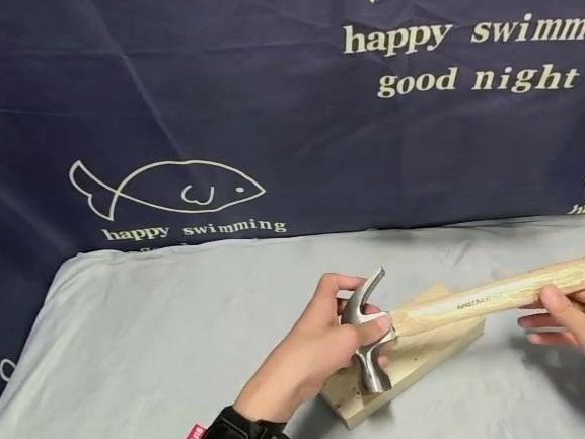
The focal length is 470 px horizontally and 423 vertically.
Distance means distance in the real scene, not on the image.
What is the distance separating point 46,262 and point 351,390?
48.6cm

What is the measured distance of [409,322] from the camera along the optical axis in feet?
1.430

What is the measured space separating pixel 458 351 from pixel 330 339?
0.699ft

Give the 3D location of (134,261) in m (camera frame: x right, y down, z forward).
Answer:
(-0.227, 0.070, 0.736)

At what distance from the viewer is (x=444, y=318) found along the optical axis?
42.7cm

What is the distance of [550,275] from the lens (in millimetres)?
412

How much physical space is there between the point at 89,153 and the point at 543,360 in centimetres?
58.3

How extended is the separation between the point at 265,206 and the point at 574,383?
1.443 feet

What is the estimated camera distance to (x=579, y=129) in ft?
1.552

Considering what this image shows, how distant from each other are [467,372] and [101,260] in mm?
543

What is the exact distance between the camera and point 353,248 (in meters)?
0.676

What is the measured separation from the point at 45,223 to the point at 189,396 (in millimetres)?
339

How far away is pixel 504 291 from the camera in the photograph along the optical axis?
416mm

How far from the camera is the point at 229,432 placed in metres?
0.335

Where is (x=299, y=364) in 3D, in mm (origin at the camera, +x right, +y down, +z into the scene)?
(5, 125, 359)

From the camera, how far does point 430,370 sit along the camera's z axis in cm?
50.0

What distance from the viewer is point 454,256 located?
0.630 m

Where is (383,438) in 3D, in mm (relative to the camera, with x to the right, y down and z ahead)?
(94, 256, 466)
